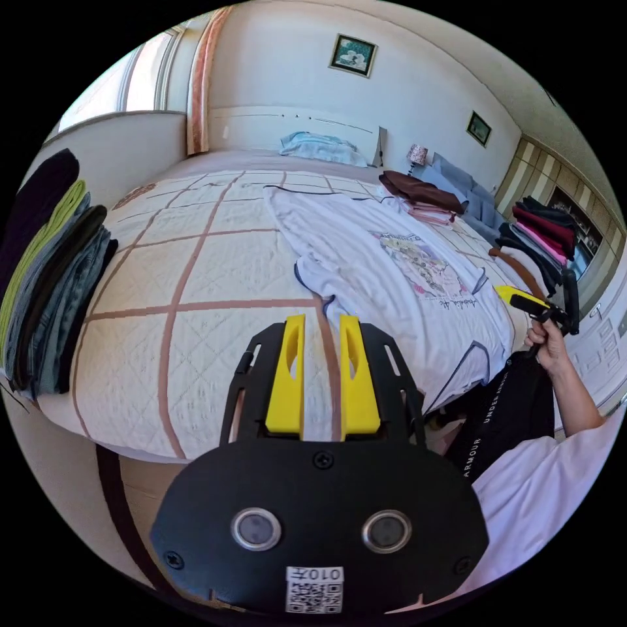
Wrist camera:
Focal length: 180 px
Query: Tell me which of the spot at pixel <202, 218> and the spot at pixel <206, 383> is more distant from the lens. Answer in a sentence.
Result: It would be the spot at pixel <202, 218>.
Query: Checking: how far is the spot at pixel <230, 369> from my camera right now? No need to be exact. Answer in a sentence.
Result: It's roughly 0.17 m from the lens.
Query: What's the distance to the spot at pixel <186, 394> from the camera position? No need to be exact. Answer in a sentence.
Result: That's 0.15 m.
